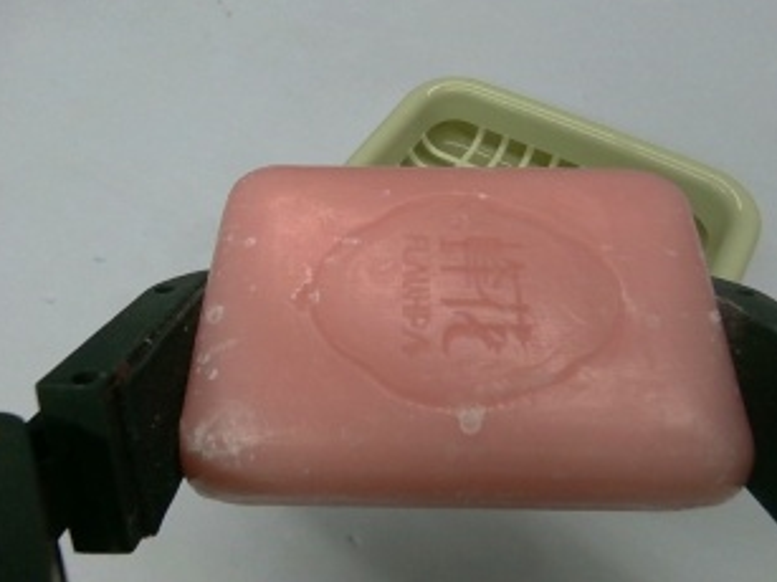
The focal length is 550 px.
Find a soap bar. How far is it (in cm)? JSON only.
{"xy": [461, 347], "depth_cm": 7.3}
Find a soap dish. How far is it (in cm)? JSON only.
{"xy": [461, 122], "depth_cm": 20.5}
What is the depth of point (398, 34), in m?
0.270
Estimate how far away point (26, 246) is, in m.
0.217
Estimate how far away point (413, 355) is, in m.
0.073
